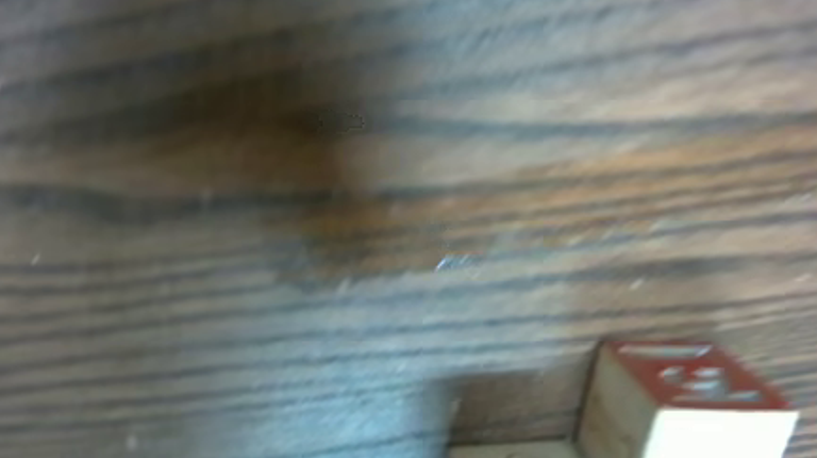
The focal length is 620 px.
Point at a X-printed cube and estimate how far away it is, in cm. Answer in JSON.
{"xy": [689, 425], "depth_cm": 11.6}
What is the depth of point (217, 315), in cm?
12.5
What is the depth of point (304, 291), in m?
0.125
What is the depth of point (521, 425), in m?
0.147
